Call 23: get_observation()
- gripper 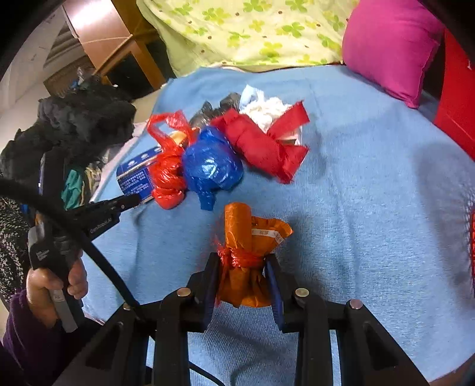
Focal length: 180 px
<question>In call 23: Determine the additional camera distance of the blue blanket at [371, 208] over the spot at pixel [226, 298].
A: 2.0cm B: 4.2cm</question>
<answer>B</answer>
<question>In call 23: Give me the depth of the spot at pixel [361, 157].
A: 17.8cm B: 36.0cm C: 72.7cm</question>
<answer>A</answer>
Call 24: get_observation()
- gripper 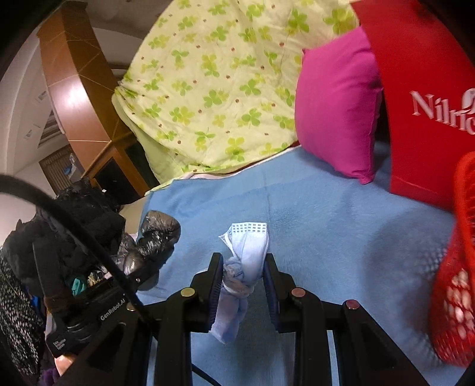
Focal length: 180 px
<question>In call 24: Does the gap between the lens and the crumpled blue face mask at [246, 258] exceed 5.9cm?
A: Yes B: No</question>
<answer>A</answer>
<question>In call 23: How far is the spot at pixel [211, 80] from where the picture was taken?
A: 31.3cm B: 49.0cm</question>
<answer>B</answer>
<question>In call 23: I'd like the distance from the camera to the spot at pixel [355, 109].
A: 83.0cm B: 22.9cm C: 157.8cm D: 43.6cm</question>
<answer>B</answer>
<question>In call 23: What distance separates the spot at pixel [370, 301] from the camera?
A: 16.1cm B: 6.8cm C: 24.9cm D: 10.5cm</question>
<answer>D</answer>
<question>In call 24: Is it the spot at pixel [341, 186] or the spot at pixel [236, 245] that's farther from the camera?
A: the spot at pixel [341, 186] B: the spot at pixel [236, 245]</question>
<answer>A</answer>
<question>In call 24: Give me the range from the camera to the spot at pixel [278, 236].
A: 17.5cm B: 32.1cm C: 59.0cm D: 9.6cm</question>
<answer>B</answer>
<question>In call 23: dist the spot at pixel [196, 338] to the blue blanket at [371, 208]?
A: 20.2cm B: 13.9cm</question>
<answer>A</answer>
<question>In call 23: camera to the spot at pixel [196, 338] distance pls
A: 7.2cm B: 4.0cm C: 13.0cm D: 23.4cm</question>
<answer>C</answer>
